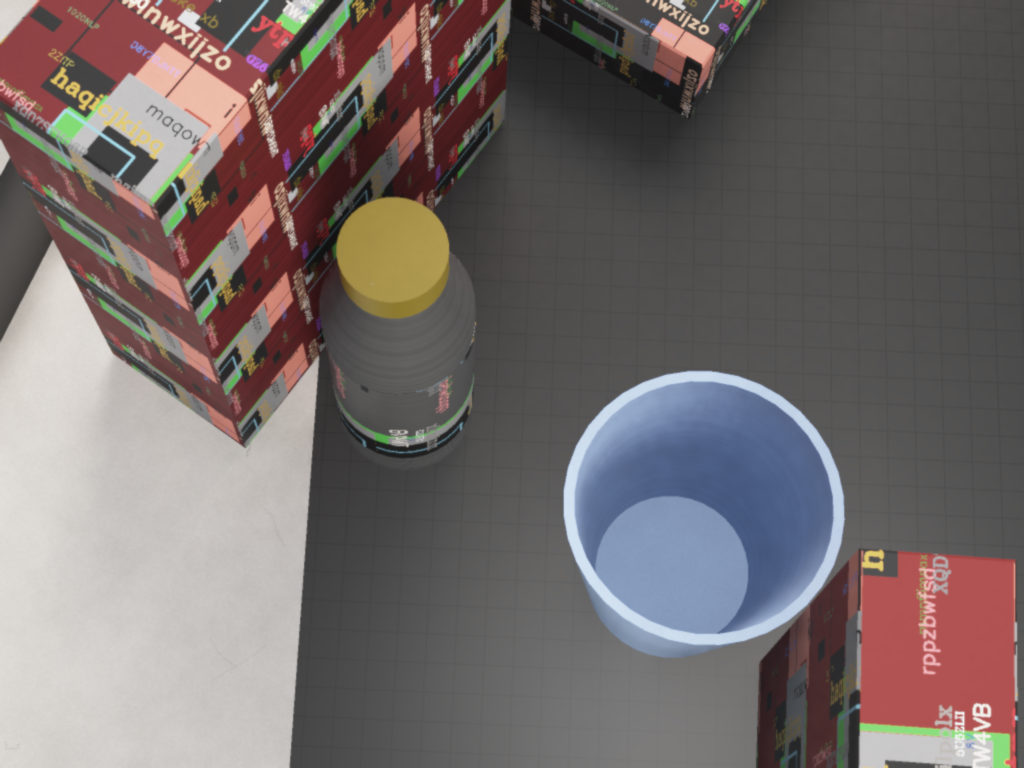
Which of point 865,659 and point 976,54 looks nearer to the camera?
point 865,659

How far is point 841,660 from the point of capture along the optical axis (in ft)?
1.643

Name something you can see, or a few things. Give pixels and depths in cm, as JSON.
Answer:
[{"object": "bottle", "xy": [399, 335], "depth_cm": 55.3}]

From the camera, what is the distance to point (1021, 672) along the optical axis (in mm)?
651

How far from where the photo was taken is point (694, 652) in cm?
60.9

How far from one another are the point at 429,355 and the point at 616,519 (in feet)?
0.400

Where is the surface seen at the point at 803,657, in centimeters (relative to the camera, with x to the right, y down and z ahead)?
(8.1, 7.6, 56.0)

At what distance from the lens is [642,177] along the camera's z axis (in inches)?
27.52

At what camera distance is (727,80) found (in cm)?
71.1

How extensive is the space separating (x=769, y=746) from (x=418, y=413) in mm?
148

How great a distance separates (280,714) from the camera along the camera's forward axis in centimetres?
64.1

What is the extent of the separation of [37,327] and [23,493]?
5.8 cm

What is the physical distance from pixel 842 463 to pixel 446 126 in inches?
6.81

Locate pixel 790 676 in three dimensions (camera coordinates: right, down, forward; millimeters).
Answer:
(81, 85, 581)

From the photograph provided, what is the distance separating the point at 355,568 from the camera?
655mm

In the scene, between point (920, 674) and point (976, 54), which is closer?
point (920, 674)

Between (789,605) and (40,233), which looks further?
(40,233)

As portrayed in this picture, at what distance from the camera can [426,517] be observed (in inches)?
26.02
